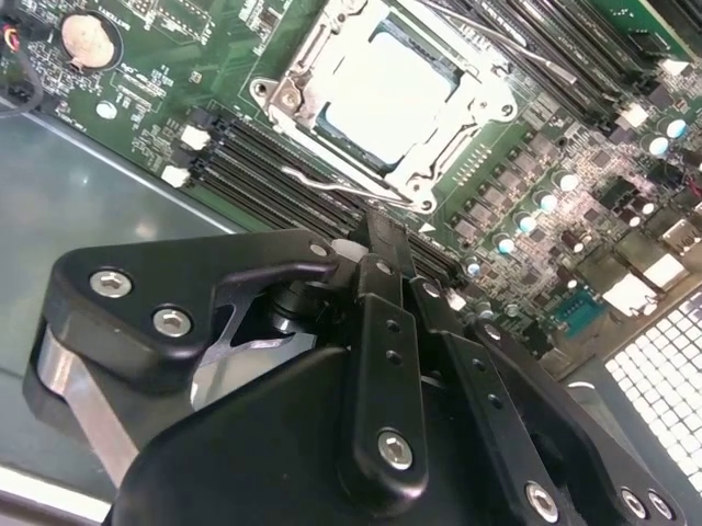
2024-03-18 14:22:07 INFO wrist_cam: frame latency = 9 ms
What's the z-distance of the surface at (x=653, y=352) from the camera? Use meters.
About 0.204 m.
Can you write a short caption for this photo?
Black robotic gripper above a computer motherboard
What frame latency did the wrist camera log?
The logged frame latency was 9 ms.
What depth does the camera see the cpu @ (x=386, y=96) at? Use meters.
It's roughly 0.185 m from the lens.
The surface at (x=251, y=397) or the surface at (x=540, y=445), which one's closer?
The surface at (x=251, y=397) is the nearer one.
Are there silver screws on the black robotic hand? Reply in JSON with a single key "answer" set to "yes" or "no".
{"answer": "yes"}
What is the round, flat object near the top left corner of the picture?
It looks like a coin cell battery mounted on the circuit board.
